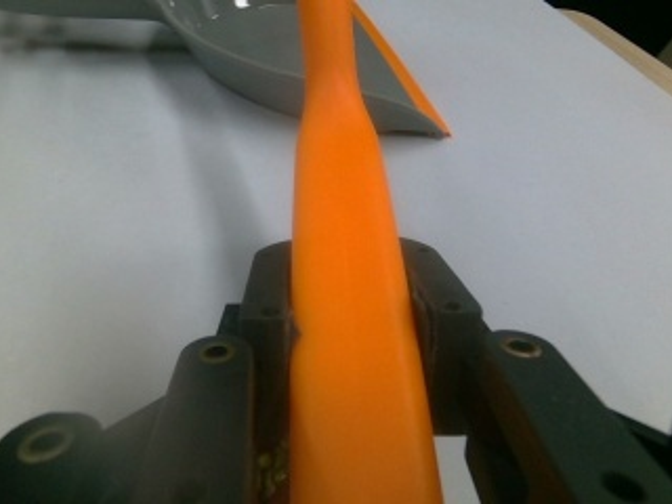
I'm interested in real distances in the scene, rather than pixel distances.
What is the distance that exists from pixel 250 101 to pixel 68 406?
0.17 m

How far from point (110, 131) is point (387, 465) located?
0.20m

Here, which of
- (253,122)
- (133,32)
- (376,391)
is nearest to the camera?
(376,391)

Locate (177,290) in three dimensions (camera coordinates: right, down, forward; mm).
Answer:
(-55, 13, 153)

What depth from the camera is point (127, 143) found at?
20.0 cm

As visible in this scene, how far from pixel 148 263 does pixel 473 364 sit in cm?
12.3

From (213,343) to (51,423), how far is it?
0.96 inches

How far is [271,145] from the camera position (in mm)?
218

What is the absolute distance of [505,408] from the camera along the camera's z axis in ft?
0.20

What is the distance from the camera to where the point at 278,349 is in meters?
0.08

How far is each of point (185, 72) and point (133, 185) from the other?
0.10 m

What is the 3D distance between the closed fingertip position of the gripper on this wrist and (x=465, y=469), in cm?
6.0

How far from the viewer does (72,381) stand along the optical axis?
12.5cm

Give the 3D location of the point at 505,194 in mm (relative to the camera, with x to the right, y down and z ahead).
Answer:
(80, -28, 225)

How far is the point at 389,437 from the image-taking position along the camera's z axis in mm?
67

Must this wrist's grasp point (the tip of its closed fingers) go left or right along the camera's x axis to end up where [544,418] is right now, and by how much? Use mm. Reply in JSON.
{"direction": "right", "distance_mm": 25}

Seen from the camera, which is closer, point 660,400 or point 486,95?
point 660,400

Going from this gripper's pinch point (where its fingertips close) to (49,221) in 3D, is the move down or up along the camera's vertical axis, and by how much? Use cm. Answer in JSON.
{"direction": "up", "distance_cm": 2.0}

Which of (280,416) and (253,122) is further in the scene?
(253,122)

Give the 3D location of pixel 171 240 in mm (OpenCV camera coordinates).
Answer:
(-62, -4, 167)

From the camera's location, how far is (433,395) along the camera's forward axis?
0.08 meters

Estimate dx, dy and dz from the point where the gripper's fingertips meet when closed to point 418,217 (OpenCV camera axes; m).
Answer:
(0.036, -0.024, 0.090)

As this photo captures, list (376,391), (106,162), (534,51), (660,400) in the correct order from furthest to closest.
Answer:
(534,51) → (106,162) → (660,400) → (376,391)

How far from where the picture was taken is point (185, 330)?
14.3cm

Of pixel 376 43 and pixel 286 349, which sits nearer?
pixel 286 349

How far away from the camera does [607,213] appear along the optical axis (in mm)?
229

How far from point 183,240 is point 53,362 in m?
0.06
